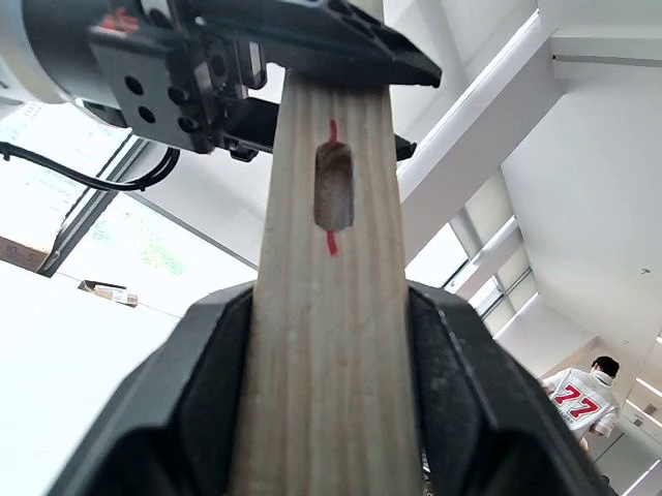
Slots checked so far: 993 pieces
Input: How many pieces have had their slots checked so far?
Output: 993 pieces
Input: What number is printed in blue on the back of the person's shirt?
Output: The number on the shirt is 77, but it's red rather than blue.
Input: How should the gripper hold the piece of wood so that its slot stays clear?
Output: Grip it firmly by its opposite sides, keeping the fingers off the face with the slot.
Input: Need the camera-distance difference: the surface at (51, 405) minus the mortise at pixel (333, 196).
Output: 24.7 cm
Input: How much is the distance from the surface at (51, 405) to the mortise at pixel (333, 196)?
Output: 44.0 cm
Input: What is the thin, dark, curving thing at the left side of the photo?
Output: It is a black cable.
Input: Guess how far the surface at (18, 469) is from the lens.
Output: 27.8 cm
